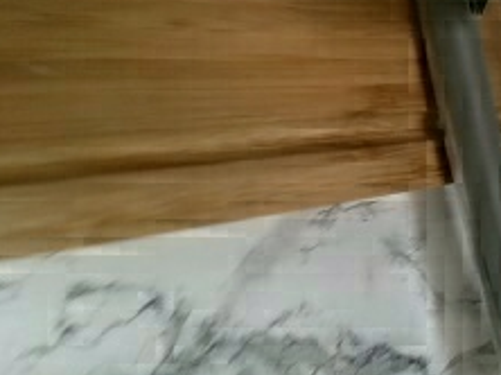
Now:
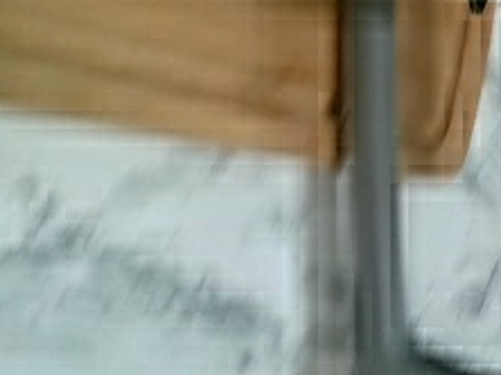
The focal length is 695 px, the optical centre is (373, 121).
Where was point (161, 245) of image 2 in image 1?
[293, 314]
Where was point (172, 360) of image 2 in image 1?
out of view
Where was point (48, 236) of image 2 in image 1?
[183, 342]
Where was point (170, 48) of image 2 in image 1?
[256, 119]
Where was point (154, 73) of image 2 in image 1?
[247, 151]
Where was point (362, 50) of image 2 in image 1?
[449, 58]
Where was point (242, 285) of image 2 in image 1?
[380, 327]
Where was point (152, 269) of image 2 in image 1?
[290, 341]
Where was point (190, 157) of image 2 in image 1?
[298, 215]
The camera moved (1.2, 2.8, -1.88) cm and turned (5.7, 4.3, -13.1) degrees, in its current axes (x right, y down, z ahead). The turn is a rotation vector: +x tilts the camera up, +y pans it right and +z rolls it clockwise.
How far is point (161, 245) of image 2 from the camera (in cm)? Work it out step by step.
Same point in image 1: (293, 314)
Lens distortion: small
Corrected for the turn = (293, 314) rotated by (-5.7, -4.3, 13.1) degrees = (185, 363)
Parallax in y = 363 - 245 = 118 px
Pixels from centre = 363 - 121 = 242 px
Depth = (focal length * move down - pixels from centre * move ahead) / parallax = (695 * 2.8 - 242 * (-1.88)) / 118 = (1946 - (-454.96)) / 118 = 2400.96 / 118 = 20.3 cm
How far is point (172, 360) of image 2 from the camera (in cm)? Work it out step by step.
Same point in image 1: out of view, so can't triangulate
Depth ≈ 20.5 cm
